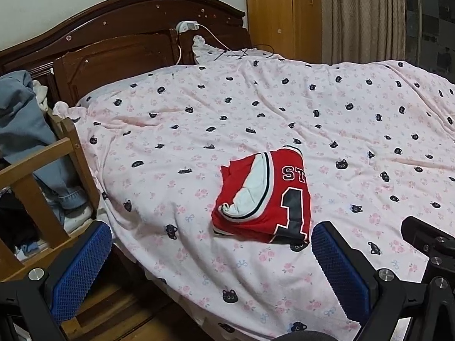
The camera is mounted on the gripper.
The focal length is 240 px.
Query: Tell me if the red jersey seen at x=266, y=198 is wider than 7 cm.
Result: yes
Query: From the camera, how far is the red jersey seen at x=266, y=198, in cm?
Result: Somewhere near 36.9 cm.
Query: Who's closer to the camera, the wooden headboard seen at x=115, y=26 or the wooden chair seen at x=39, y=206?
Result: Looks like the wooden chair.
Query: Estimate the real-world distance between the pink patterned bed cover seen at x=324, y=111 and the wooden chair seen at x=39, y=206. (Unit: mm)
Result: Best guess: 927 mm.
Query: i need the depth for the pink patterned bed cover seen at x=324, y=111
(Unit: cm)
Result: The depth is 80.4 cm.
